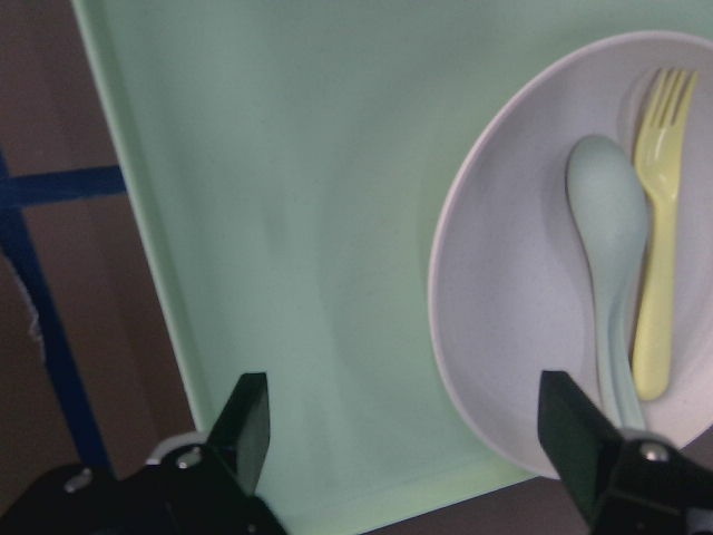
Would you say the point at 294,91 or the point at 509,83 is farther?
the point at 509,83

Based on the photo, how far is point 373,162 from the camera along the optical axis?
21.1 cm

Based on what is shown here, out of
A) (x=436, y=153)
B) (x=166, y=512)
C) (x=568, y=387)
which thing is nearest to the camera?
(x=166, y=512)

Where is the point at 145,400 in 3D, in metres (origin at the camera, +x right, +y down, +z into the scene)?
(-0.087, 0.054, 0.206)

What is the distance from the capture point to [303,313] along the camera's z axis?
217 millimetres

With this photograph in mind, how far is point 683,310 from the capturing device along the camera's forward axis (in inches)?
10.68

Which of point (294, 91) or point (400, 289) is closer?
point (294, 91)

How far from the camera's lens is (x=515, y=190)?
224 mm

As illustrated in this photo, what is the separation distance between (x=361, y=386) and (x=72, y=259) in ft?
0.413

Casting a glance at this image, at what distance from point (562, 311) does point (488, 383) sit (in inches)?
1.95

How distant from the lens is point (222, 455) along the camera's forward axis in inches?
4.30

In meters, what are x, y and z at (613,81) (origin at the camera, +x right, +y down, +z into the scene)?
(0.104, -0.077, 0.218)

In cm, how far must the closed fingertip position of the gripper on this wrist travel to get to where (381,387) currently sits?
7.8

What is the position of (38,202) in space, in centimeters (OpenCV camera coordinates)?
(-11.3, -2.2, 18.0)

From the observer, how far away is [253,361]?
215mm

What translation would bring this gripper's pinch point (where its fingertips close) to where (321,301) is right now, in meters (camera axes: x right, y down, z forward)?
(-0.030, -0.024, 0.059)

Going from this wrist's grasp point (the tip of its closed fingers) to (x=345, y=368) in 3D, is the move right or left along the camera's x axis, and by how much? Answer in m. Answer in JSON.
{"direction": "left", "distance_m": 0.020}

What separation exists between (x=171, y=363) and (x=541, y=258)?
16.6cm

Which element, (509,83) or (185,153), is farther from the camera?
(509,83)

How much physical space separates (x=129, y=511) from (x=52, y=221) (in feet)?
0.407

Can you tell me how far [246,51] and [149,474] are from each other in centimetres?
14.7

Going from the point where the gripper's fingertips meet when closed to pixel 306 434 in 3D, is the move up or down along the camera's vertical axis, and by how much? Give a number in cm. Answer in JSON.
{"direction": "down", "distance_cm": 3.6}

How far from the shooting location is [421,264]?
22.7cm

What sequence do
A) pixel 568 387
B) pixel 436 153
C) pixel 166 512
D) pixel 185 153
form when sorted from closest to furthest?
1. pixel 166 512
2. pixel 568 387
3. pixel 185 153
4. pixel 436 153

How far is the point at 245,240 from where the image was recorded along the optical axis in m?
0.203

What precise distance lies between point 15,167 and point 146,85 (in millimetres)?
52

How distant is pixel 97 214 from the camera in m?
0.186
